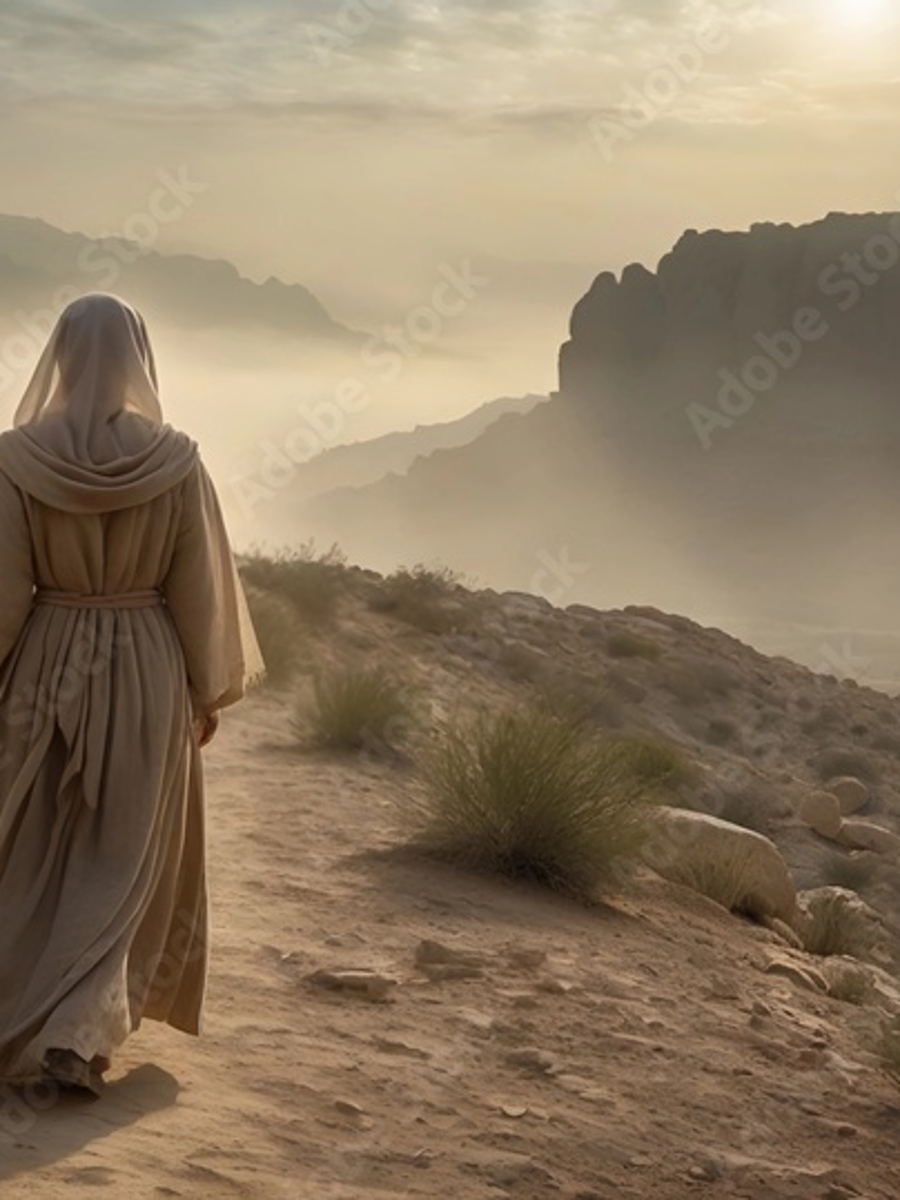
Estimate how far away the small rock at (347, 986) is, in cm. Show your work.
Opposite edges: (306, 976), (396, 990)
Real size ≈ 33.0 cm
Size in pixels = sqrt((396 - 306)^2 + (990 - 976)^2) = 91 px
Focal length ≈ 1690 px
Depth = focal length * real size / size in pixels = 1690 * 33.0 / 91 = 612.9 cm
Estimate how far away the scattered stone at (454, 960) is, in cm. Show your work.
Opposite edges: (414, 952), (484, 972)
Real size ≈ 28.6 cm
Size in pixels = sqrt((484 - 414)^2 + (972 - 952)^2) = 73 px
Depth = focal length * real size / size in pixels = 1690 * 28.6 / 73 = 662.1 cm
